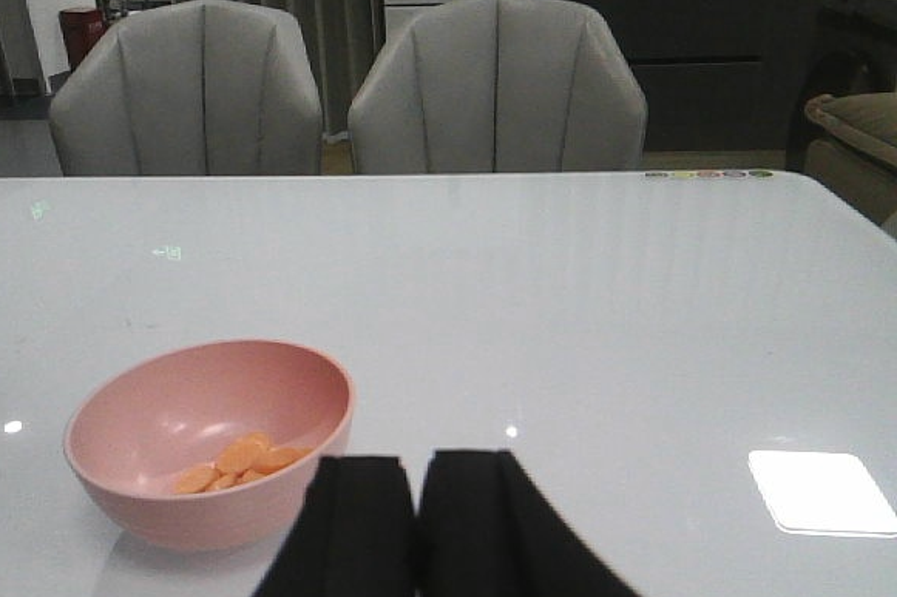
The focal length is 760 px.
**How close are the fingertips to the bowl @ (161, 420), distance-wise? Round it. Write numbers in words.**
thirty-two centimetres

